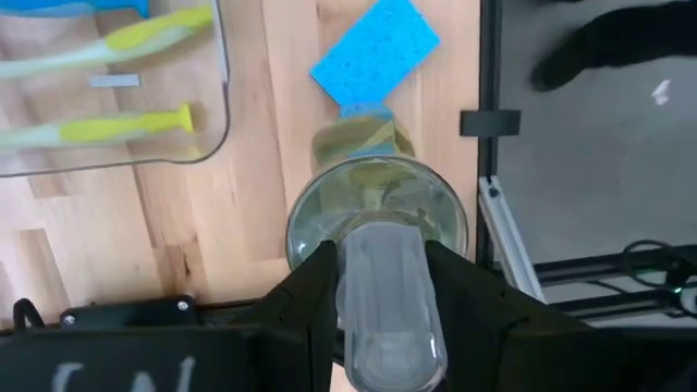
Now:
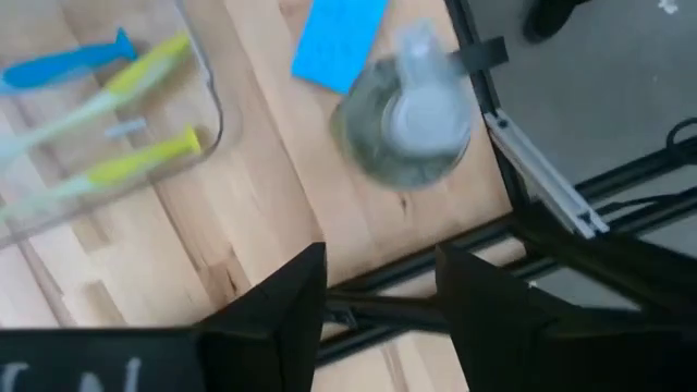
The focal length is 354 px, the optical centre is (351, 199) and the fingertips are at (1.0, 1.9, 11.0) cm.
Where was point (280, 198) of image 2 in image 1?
[259, 199]
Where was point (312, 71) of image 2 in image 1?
[330, 84]
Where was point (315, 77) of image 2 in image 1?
[329, 91]
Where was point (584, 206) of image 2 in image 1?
[535, 286]
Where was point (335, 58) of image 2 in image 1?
[357, 83]
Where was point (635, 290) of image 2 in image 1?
out of view
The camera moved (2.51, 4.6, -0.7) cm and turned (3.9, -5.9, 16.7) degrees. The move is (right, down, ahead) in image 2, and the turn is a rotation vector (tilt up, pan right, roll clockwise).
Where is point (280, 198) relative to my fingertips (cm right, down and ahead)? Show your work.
Same point in image 1: (259, 199)
Lens distortion: small
Corrected for the turn = (259, 199) rotated by (-3.9, 5.9, -16.7) degrees = (303, 243)
Shift in y = 243 − 198 = 45 px
Pixels from centre = 243 − 199 = 44 px
Depth = (focal length × move down − pixels from centre × move ahead) / shift = (354 × 4.6 − 44 × (-0.7)) / 45 = (1628.4 − (-30.8)) / 45 = 1659.2 / 45 = 36.9 cm
Right of the camera = (x − centre x) × depth / focal length = (280 − 351) × 36.9 / 354 = -7.4 cm
Down from the camera = (y − centre y) × depth / focal length = (198 − 199) × 36.9 / 354 = -0.1 cm
From the fingertips = (right, down, depth) − fingertips = (-7.4, -0.1, 36.9) − (1.0, 1.9, 11.0) = (-8.4, -2.0, 25.9) cm
Between the fingers? no
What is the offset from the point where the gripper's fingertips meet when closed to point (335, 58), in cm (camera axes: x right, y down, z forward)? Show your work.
Same point in image 1: (357, 83)
Lens distortion: small
Corrected for the turn = (357, 83) rotated by (-3.9, 5.9, -16.7) degrees = (363, 106)
Shift in y = 106 − 58 = 48 px
Pixels from centre = 106 − 199 = -93 px
Depth = (focal length × move down − pixels from centre × move ahead) / shift = (354 × 4.6 − (-93) × (-0.7)) / 48 = (1628.4 − 65.1) / 48 = 1563.3 / 48 = 32.6 cm
Right of the camera ≈ -1.4 cm
Down from the camera ≈ -13.1 cm
From the fingertips = (right, down, depth) − fingertips = (-1.4, -13.1, 32.6) − (1.0, 1.9, 11.0) = (-2.4, -15.0, 21.6) cm
Between the fingers? no
